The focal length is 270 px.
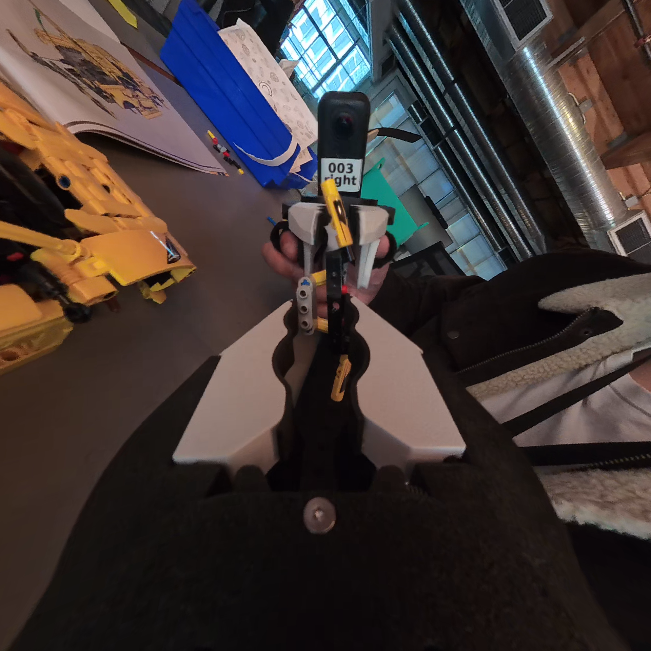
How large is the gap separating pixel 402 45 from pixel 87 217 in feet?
22.77

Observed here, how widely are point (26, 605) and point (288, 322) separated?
0.12 metres

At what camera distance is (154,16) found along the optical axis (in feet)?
9.46

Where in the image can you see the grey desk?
(197, 268)

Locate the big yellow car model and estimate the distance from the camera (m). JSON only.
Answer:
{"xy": [81, 225], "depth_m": 0.118}

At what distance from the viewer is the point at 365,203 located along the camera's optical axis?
0.24 meters

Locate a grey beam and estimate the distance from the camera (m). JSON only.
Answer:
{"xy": [305, 306], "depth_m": 0.140}

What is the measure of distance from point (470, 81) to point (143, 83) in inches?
226.60

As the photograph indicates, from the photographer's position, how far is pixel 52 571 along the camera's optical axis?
0.299 ft

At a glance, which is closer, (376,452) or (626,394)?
(376,452)

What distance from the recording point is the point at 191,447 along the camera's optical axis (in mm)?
65

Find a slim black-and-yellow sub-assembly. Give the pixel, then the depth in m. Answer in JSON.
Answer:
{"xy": [336, 299], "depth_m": 0.138}

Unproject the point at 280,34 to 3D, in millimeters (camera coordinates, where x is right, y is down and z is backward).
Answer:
(-212, -1372, -1286)

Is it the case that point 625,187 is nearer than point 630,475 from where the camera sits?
No

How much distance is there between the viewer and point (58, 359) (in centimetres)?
12.4

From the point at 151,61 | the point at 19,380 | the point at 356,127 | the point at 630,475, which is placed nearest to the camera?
the point at 19,380

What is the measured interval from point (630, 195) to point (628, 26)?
166.7 centimetres

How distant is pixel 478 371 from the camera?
32.9cm

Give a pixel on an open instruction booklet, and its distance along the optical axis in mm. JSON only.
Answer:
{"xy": [105, 88], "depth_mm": 269}

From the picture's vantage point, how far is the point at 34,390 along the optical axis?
112mm

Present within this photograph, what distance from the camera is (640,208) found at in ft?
10.81

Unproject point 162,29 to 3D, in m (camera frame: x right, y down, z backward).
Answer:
(-1.699, -3.091, -2.854)
